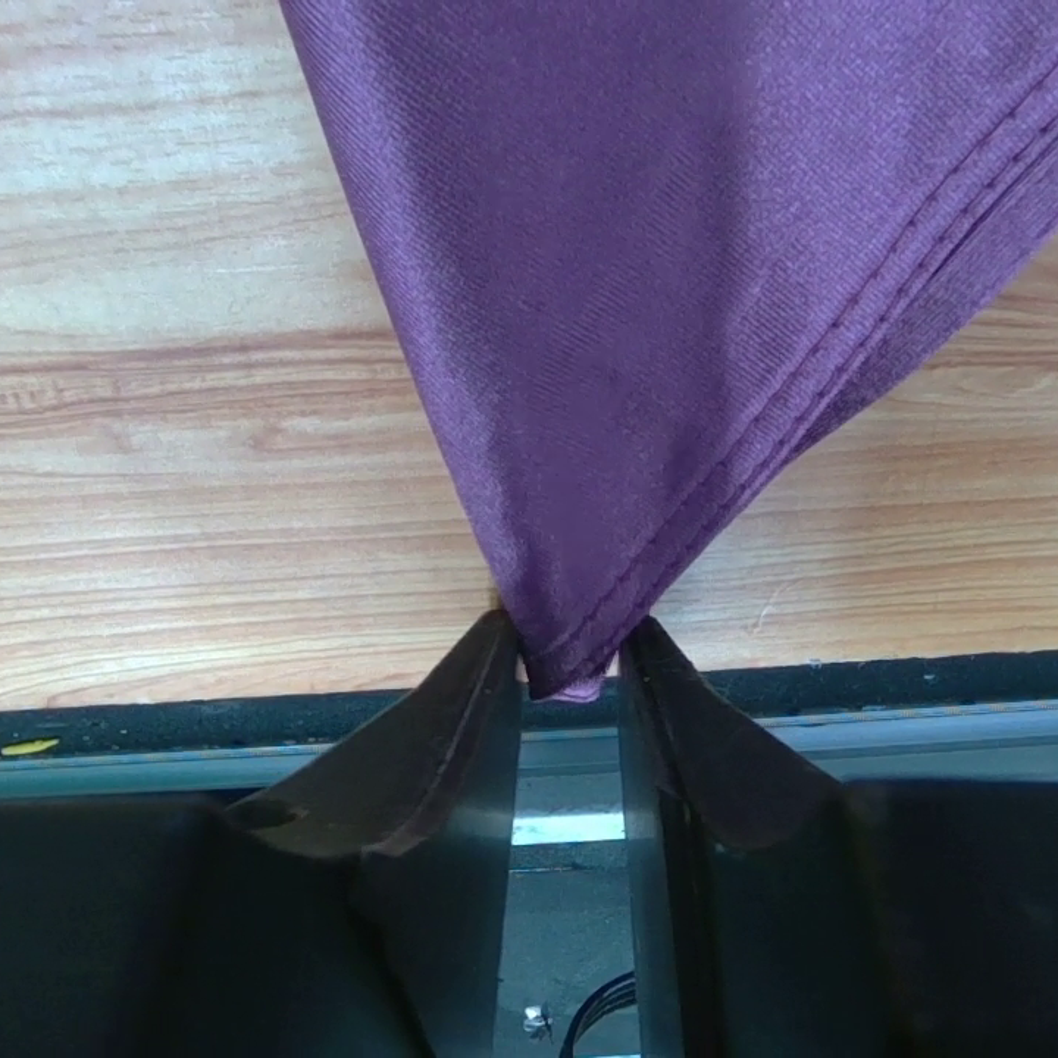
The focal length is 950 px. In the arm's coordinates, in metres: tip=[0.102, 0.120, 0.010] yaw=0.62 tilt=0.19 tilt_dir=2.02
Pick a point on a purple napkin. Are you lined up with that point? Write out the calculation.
Purple napkin: pixel (704, 200)
Where the gripper would land: (567, 634)
Error right in the image ~ 0.016 m
Error up in the image ~ 0.069 m
Image right, in the arm's axes = (cos(yaw), sin(yaw)) = (cos(0.62), sin(0.62)) = (0.814, 0.581)
Image up, in the arm's axes = (-sin(yaw), cos(yaw)) = (-0.581, 0.814)
Move = error right * image right + error up * image up = 0.016 * (0.814, 0.581) + 0.069 * (-0.581, 0.814) = (-0.027, 0.065) m
Target = tip + move = (0.102, 0.120) + (-0.027, 0.065) = (0.075, 0.185) m
Distance to move = sqrt((-0.027)**2 + 0.065**2) = 0.070 m
Lined up (within 0.02 m)? 0.070 >= 0.02, so no
